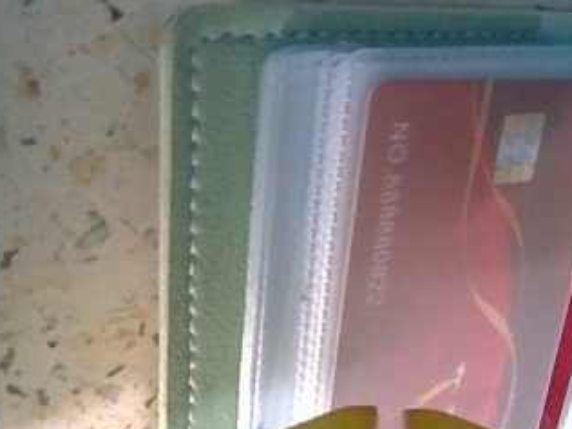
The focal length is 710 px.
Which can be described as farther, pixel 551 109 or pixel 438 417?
pixel 551 109

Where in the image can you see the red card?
(480, 263)

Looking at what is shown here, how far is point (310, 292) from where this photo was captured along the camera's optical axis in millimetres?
101

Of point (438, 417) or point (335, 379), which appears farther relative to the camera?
point (335, 379)

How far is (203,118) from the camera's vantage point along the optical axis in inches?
3.52

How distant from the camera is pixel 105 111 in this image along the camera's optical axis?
8.7 cm

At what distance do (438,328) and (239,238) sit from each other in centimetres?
3.6

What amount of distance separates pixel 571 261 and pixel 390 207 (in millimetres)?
42

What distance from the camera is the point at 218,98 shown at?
3.50 inches

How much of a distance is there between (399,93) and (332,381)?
4.4cm

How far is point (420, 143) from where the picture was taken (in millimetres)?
97

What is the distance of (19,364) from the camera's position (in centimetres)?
9.6

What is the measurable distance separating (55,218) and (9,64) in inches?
0.76

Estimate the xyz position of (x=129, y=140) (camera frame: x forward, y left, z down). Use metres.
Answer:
(0.090, 0.019, -0.009)

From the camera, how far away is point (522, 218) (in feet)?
0.36

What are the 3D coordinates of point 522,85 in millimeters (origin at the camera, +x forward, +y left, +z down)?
(101, -35, -19)

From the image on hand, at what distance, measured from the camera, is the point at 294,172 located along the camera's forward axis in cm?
9.5
